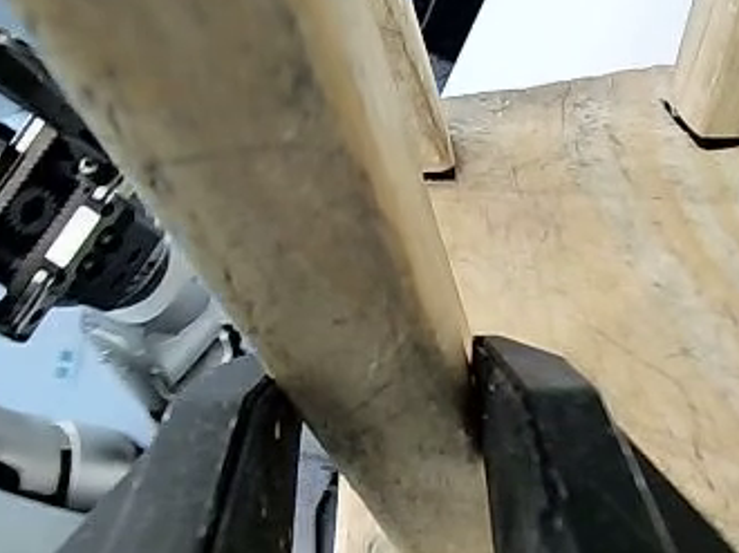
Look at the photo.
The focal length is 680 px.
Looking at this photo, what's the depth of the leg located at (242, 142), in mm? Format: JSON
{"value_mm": 59}

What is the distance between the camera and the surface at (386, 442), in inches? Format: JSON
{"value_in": 3.4}

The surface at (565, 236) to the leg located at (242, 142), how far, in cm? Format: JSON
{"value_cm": 13.4}

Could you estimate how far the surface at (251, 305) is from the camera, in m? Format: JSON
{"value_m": 0.069}

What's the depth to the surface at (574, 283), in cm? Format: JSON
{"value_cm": 16.1}

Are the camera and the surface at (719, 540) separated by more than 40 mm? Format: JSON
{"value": true}

